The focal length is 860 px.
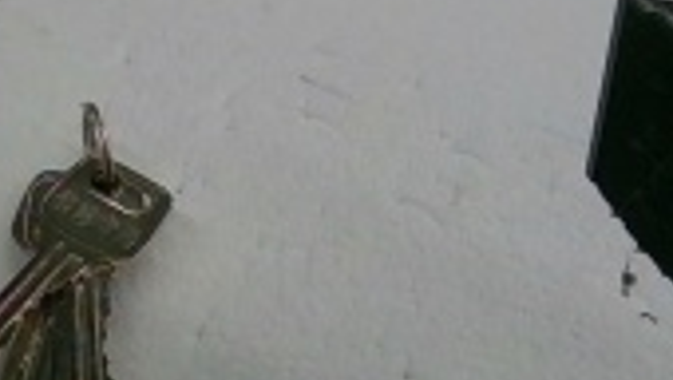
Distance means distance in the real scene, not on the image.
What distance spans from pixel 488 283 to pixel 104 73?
0.097 metres

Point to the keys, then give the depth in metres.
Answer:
(57, 283), 0.150 metres

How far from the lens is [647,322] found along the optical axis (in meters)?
0.163

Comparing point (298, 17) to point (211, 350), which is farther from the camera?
point (298, 17)

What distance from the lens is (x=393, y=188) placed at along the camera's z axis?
18.1 cm

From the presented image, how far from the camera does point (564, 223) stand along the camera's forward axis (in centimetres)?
17.8

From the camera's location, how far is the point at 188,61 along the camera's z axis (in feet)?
0.658

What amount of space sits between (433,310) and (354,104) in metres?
0.055

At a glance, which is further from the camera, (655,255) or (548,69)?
(548,69)

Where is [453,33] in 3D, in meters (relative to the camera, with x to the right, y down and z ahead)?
(0.028, -0.039, 0.215)

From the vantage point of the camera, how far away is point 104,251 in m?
0.156

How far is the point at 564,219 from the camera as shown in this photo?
7.07 inches

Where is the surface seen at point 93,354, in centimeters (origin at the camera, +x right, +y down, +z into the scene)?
(-4.1, 2.7, 14.3)

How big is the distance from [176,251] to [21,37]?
3.01 inches

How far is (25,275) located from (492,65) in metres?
0.118

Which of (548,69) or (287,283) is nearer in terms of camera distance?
(287,283)

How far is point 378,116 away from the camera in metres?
0.195

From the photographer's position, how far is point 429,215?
177 mm
